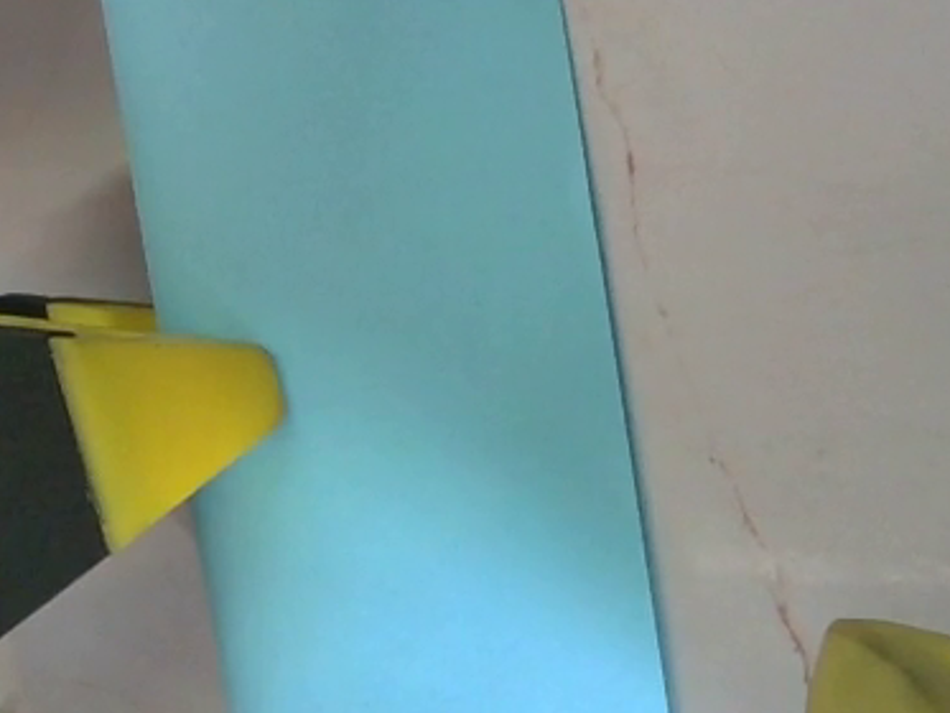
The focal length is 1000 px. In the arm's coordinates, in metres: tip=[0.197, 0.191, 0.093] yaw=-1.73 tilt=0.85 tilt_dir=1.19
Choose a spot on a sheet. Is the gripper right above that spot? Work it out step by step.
Sheet: at (403, 469)
Spot straight below the gripper: (764, 433)
Offset right in the image ≈ -0.065 m
Offset up in the image ≈ -0.027 m
Image right, in the arm's axes = (cos(yaw), sin(yaw)) = (cos(-1.73), sin(-1.73)) = (-0.159, -0.987)
Image up, in the arm's axes = (-sin(yaw), cos(yaw)) = (0.987, -0.159)
Move = offset right × image right + offset up × image up = -0.065 × (-0.159, -0.987) + (-0.027) × (0.987, -0.159) = (-0.016, 0.068) m
Goal = tip + move = (0.197, 0.191) + (-0.016, 0.068) = (0.181, 0.259) m
Distance to move = √((-0.016)² + 0.068²) = 0.070 m
Lined up (within 0.02 m)? 0.070 ≥ 0.02, so no
